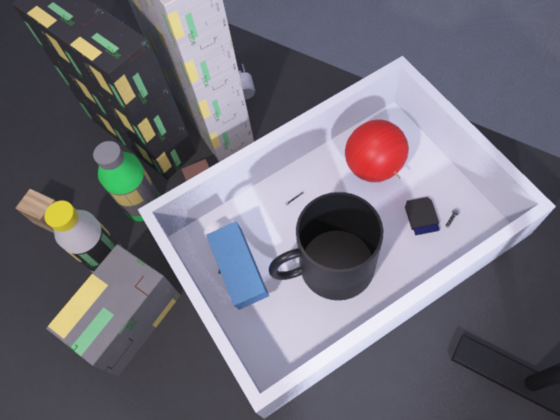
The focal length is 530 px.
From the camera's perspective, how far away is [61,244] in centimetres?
56.7

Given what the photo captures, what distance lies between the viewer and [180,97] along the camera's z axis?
2.302ft

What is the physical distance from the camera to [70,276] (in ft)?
2.145

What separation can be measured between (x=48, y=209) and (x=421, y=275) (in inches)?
16.52

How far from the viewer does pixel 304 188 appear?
0.678 meters

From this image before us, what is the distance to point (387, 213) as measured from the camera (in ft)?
2.147

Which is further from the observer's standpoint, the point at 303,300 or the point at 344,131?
the point at 344,131

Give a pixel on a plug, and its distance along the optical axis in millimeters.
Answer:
(422, 215), 641 millimeters

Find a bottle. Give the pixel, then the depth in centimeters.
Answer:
(80, 234), 56.0 centimeters

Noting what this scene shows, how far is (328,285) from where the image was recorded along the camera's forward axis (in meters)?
0.566

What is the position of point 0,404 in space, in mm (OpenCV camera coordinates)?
(-315, 220, 592)

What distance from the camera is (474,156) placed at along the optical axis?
0.625m

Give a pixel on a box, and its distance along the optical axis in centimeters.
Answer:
[112, 78], 51.8 centimeters

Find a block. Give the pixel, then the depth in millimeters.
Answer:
(237,265), 581 millimeters

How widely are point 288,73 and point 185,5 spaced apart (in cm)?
30.5

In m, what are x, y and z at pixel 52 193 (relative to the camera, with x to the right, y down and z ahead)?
(-0.306, -0.022, 0.708)

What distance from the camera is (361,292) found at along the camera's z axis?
0.613 meters

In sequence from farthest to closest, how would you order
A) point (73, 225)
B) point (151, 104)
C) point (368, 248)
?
point (368, 248)
point (151, 104)
point (73, 225)

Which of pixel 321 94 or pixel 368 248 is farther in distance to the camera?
pixel 321 94

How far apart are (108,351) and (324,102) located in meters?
0.376

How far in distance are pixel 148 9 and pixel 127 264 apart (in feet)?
0.894
